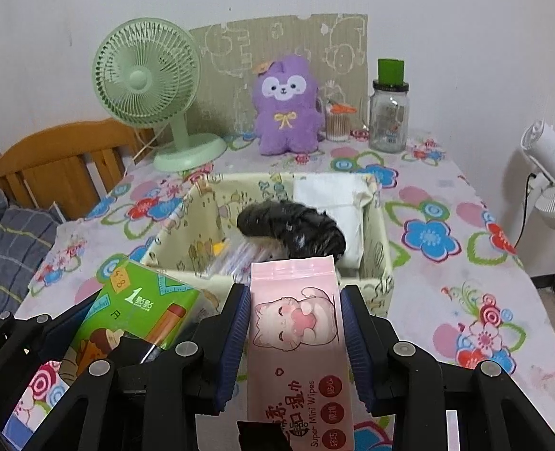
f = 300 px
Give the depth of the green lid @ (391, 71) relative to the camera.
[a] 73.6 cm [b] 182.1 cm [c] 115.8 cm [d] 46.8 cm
d

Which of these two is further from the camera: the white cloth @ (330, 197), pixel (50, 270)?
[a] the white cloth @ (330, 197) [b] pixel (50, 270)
b

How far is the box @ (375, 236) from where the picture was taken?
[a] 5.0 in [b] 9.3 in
b

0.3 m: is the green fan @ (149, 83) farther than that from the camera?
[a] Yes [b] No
a

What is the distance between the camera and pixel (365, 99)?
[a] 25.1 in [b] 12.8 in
a

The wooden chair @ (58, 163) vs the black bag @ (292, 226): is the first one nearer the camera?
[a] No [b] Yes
a

